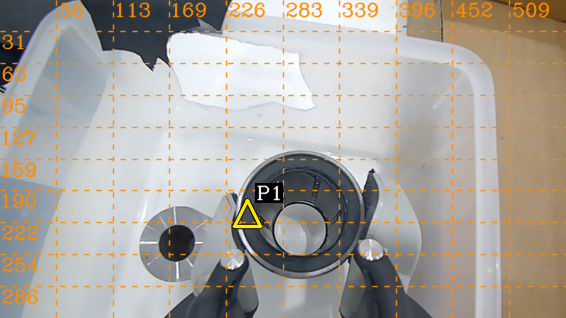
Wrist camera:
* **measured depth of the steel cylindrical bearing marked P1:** 105 millimeters.
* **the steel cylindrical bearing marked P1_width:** 51 millimeters.
